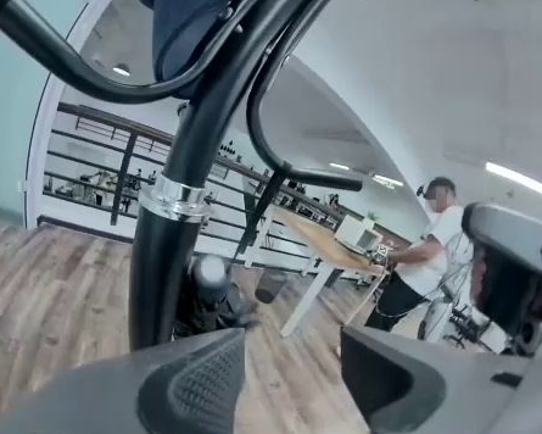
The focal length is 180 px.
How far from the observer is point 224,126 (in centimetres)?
12.0

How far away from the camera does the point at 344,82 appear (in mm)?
1731

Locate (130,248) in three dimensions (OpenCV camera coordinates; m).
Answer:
(-1.254, 0.248, 1.432)

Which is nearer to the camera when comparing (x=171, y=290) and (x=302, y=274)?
(x=171, y=290)

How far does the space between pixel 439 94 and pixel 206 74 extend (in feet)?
13.189

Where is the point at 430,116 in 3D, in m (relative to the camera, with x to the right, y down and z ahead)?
(2.781, -1.910, 2.400)

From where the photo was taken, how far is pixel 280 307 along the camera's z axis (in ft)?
5.180

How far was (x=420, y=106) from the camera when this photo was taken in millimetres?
2274

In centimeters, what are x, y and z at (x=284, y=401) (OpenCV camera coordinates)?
(4.7, 103.0, 73.1)

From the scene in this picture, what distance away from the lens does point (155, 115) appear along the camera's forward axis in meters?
4.338

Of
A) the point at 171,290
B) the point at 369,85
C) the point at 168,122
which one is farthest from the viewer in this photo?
the point at 168,122

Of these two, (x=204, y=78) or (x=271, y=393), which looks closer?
(x=204, y=78)

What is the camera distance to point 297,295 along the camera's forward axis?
1887 mm

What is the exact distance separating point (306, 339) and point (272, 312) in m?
0.374

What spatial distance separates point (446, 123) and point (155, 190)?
169.15 inches

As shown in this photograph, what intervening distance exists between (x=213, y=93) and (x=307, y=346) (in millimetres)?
1583

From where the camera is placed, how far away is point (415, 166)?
2.953 metres

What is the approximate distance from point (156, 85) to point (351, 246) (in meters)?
1.693

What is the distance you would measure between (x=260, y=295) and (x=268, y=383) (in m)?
0.808

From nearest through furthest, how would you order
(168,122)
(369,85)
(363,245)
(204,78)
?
1. (204,78)
2. (363,245)
3. (369,85)
4. (168,122)

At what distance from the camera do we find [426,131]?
2.608 meters

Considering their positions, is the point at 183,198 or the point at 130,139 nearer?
the point at 183,198

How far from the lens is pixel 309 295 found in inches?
45.44
